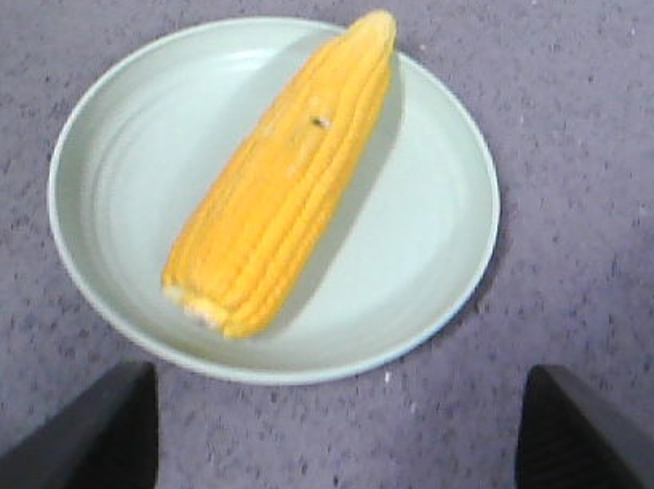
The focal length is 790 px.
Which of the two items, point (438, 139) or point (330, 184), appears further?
point (438, 139)

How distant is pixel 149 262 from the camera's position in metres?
0.32

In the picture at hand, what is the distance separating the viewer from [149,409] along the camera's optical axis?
111 mm

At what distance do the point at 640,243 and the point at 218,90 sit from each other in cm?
20.8

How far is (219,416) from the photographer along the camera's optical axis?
29.8 centimetres

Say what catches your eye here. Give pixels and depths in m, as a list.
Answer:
- green plate (426, 218): 0.348 m

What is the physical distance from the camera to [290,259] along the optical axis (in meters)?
0.30

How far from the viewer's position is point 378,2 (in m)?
0.43

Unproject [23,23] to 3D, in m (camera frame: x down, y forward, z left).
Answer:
(-0.110, 0.391, 0.150)

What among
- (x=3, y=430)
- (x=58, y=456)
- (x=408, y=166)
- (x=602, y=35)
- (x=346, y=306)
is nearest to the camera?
(x=58, y=456)

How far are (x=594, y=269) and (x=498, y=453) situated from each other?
9.9 cm

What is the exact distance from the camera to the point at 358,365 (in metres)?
0.29

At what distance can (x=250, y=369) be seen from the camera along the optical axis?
287 mm

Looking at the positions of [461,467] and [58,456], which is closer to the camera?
[58,456]

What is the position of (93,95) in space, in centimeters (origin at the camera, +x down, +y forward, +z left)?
(-6.5, 34.0, 10.0)

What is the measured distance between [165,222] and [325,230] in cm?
6.8

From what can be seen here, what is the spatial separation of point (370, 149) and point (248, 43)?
0.08m

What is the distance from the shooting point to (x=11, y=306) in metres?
0.31
